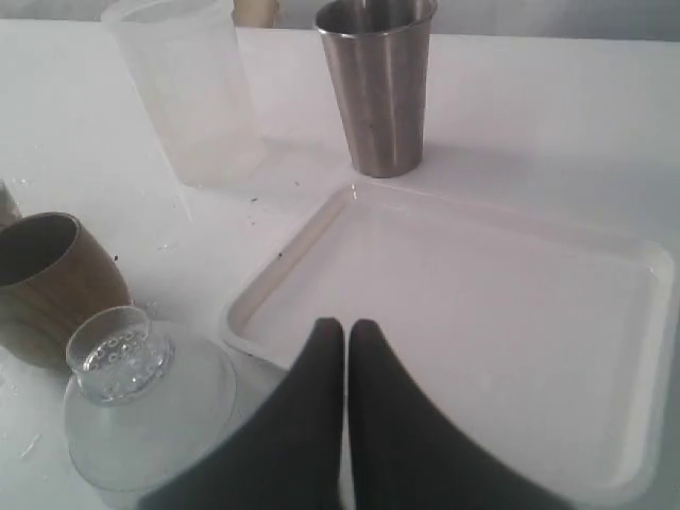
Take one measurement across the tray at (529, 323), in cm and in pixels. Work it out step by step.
Real size ≈ 23.6 cm
Opposite edges: (301, 230), (664, 394)
Apparent size = √((664 − 301)² + (394 − 230)²) = 398 px
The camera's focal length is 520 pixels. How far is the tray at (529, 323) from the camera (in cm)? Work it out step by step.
Depth = focal length × real size ÷ apparent size = 520 × 23.6 ÷ 398 = 30.8 cm
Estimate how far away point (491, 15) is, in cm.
65.4
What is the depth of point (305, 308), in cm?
33.5
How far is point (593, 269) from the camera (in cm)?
32.4
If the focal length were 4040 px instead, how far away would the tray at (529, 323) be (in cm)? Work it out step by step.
Depth = focal length × real size ÷ apparent size = 4040 × 23.6 ÷ 398 = 239.6 cm
